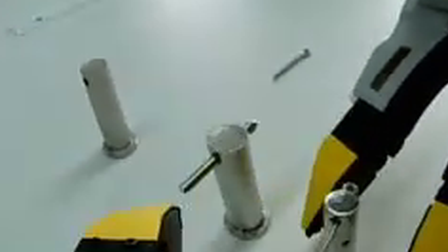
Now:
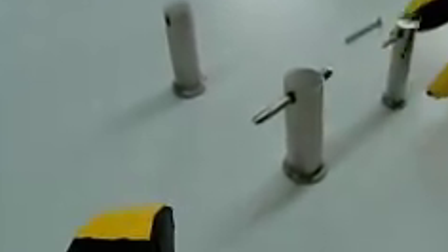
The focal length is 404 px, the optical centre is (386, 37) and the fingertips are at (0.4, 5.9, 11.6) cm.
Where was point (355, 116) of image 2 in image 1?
[293, 160]
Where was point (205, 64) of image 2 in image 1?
[132, 121]
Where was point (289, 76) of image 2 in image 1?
[212, 137]
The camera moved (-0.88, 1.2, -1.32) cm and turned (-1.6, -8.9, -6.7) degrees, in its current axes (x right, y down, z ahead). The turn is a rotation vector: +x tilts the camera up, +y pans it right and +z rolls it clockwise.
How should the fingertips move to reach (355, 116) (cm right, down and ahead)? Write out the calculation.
Same point in image 1: (293, 160)
Lens distortion: too large to triangulate
Depth ≈ 26.6 cm
Right of the camera = (x - centre x) × depth / focal length = (355 - 386) × 26.6 / 404 = -2.0 cm
Down from the camera = (y - centre y) × depth / focal length = (116 - 37) × 26.6 / 404 = 5.2 cm
From the fingertips = (right, down, depth) - fingertips = (-2.0, 5.2, 26.6) - (0.4, 5.9, 11.6) = (-2.4, -0.7, 15.0) cm
Between the fingers? no
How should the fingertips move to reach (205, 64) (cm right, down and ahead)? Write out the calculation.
Same point in image 1: (132, 121)
Lens distortion: too large to triangulate
Depth ≈ 29.1 cm
Right of the camera ≈ -14.1 cm
Down from the camera ≈ 2.1 cm
From the fingertips = (right, down, depth) - fingertips = (-14.1, 2.1, 29.1) - (0.4, 5.9, 11.6) = (-14.5, -3.8, 17.5) cm
Between the fingers? no
